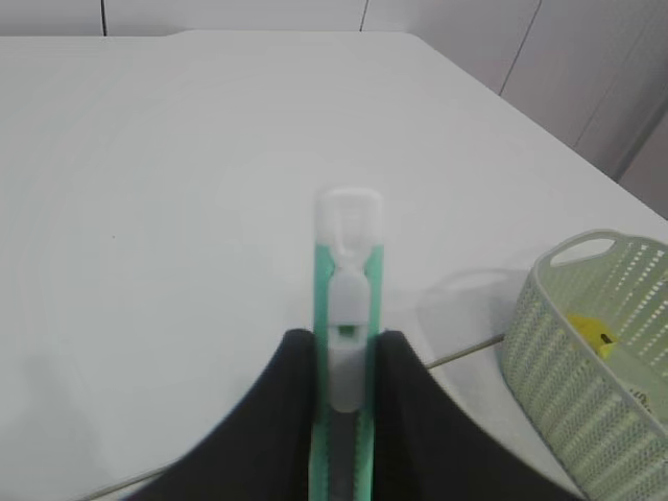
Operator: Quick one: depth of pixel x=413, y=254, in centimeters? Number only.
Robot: 46.9
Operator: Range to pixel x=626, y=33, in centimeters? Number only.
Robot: 112.0
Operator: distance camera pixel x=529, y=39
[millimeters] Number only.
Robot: 1005
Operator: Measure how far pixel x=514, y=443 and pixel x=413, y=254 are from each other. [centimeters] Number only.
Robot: 18.0
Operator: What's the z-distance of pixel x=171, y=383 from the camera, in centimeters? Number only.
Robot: 32.6
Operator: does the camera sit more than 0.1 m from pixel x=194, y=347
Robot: yes
